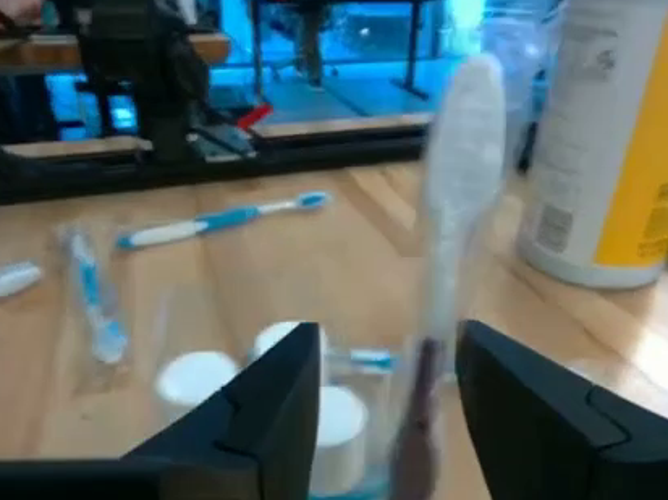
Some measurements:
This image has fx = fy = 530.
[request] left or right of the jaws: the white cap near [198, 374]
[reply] left
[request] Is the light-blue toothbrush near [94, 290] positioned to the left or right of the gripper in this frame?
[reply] left
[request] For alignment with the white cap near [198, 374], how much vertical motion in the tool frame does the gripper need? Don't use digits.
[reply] down by thirty millimetres
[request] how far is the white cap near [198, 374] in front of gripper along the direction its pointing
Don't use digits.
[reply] thirty-six millimetres
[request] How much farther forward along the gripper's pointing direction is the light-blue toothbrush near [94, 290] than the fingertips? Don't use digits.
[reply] two hundred twenty-eight millimetres
